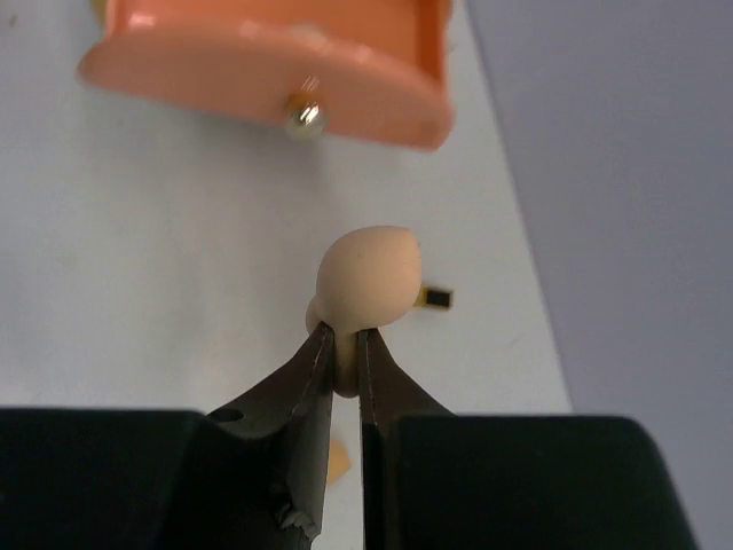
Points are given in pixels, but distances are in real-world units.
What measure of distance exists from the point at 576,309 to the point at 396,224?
0.244 meters

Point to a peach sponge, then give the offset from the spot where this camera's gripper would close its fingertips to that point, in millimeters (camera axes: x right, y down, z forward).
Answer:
(367, 275), offset (6, -18, -17)

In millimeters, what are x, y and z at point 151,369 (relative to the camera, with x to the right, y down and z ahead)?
(-182, 74, 377)

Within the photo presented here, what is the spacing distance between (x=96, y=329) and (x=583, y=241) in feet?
1.634

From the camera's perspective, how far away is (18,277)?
344 millimetres

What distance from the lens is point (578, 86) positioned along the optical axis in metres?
0.472

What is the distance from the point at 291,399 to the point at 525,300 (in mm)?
535

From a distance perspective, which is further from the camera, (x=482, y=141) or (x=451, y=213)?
(x=482, y=141)

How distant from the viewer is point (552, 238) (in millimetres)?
547

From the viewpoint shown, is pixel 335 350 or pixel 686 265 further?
pixel 686 265

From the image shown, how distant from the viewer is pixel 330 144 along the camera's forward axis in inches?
18.75

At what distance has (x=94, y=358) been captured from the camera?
360 millimetres

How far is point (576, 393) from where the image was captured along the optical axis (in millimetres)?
569

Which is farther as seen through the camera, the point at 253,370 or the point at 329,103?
the point at 253,370

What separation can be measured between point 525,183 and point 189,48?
1.519 ft

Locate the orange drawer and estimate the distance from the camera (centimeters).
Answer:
(263,69), 20.8 centimeters

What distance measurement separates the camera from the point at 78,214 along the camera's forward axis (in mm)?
366

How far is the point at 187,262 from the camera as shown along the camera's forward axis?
0.400 metres

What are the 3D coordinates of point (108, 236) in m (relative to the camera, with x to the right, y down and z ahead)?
(-0.218, -0.038, 0.375)
